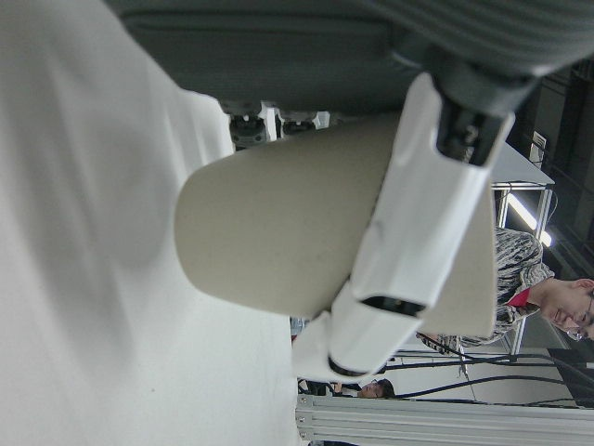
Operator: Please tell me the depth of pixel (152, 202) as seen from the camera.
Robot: Estimated at 19.8 cm.
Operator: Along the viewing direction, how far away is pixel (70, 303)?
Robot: Pixel (70, 303) sits about 14.1 cm away.
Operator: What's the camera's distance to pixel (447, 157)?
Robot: Approximately 7.3 cm.
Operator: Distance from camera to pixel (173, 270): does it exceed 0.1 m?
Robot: yes
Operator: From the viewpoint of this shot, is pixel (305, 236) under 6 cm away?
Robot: no
